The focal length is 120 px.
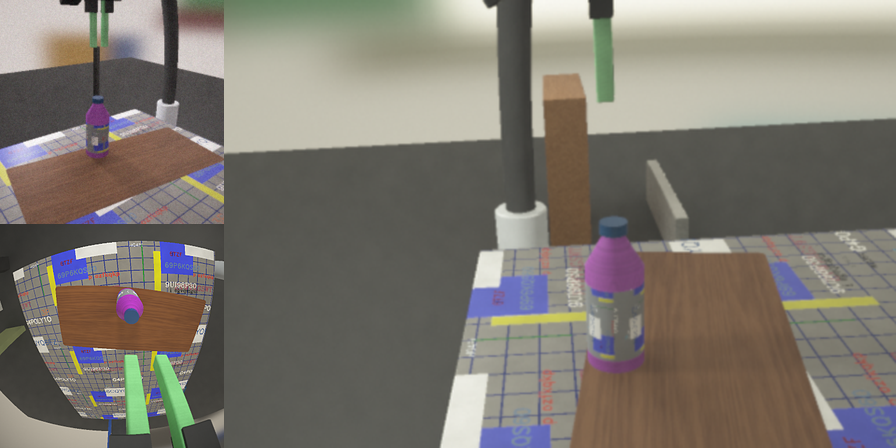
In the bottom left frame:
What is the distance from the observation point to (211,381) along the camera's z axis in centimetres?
190.8

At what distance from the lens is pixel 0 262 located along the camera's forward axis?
0.849 m

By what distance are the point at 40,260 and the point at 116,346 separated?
1.410 feet

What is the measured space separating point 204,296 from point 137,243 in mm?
303

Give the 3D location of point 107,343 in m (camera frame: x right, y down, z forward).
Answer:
(-0.019, 0.028, 0.479)

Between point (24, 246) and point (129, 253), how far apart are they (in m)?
1.467

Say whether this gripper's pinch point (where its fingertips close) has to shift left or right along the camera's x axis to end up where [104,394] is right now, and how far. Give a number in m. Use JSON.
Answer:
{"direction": "left", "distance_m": 0.080}

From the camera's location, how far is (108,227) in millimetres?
855

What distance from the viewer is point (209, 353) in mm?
1536

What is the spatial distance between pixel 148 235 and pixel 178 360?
1130mm

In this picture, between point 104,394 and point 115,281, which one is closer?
point 115,281

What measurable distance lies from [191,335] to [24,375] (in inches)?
111.34

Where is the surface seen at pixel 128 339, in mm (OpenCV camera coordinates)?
(60, 14, 466)

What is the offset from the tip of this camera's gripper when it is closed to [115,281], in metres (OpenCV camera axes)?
(-0.027, -0.195, 0.233)

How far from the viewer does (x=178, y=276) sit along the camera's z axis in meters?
0.332

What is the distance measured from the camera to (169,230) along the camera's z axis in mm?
807

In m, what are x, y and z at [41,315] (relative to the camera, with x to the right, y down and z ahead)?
(-0.277, -0.081, 0.431)

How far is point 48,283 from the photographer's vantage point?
36.7 cm

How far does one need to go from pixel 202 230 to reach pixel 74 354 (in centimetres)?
166.5

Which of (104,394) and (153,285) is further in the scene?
(104,394)

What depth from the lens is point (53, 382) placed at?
2.068 m

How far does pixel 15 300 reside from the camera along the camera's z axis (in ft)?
4.153

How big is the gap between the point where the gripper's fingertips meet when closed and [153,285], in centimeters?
31.1
